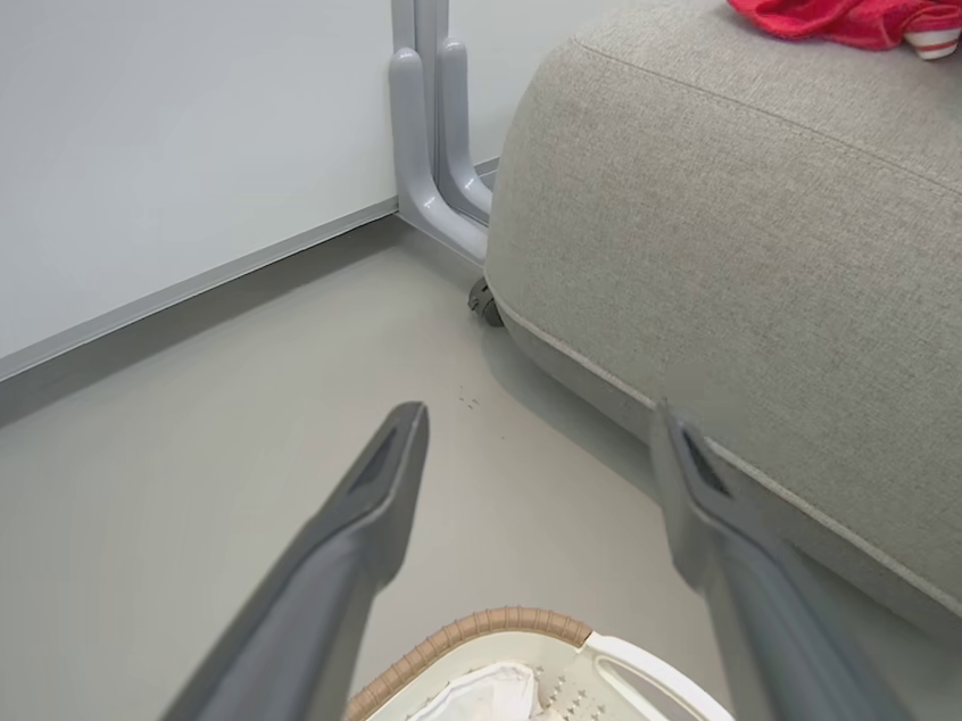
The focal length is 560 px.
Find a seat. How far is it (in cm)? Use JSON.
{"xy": [875, 282], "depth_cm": 28.8}
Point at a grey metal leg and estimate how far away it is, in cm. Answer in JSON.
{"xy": [408, 134], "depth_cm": 61.1}
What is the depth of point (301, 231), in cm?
58.8
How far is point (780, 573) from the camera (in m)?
0.070
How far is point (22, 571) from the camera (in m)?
0.399
